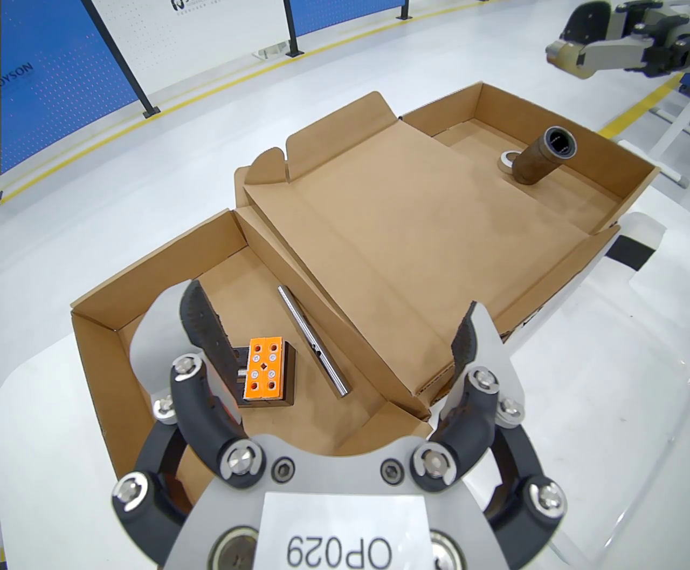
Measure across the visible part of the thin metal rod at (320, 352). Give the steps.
Physical size ≈ 15.2 cm
Opposite edges: (280, 285), (347, 395)
Size in the image = √((347 - 280)² + (395 - 285)²) = 129 px
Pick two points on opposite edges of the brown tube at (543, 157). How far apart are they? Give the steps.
Physical size ≈ 4.9 cm
Opposite edges: (531, 143), (554, 169)
Size in the image = √((554 - 531)² + (169 - 143)²) = 35 px
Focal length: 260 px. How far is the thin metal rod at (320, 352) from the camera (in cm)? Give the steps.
Distance = focal length · physical size / size in the image = 260 · 15.2 / 129 = 30.6 cm
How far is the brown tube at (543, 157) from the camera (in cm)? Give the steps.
Distance = focal length · physical size / size in the image = 260 · 4.9 / 35 = 36.4 cm
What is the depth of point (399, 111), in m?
1.842
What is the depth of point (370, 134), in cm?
38.2
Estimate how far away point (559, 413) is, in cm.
24.0
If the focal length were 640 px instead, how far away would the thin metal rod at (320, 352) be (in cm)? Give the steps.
Distance = focal length · physical size / size in the image = 640 · 15.2 / 129 = 75.4 cm
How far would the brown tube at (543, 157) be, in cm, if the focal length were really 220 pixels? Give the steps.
Distance = focal length · physical size / size in the image = 220 · 4.9 / 35 = 30.8 cm
